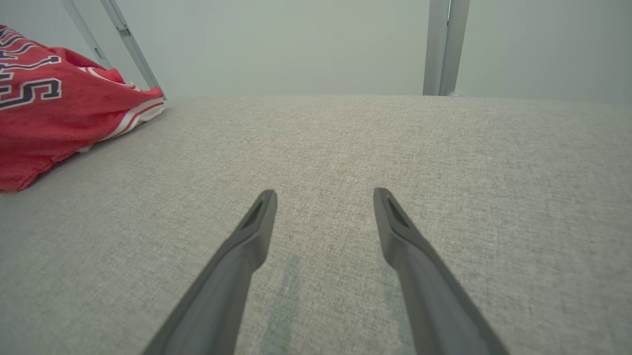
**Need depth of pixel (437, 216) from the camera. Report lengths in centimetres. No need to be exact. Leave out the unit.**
13

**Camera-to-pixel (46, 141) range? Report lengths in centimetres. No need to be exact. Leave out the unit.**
27

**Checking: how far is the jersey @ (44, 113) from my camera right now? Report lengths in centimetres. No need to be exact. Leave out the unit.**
25

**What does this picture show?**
A gripper's two grey fingers reach over a speckled, light grey-beige surface, with a piece of red fabric at the left and a pale wall behind.

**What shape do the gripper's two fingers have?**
Long and tapered

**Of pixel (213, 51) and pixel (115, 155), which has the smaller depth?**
pixel (115, 155)

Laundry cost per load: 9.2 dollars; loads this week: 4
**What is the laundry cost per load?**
9.2 dollars

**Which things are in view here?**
In view are two gripper fingers, a red garment with white lettering, a speckled surface, and pale panels with metal strips.

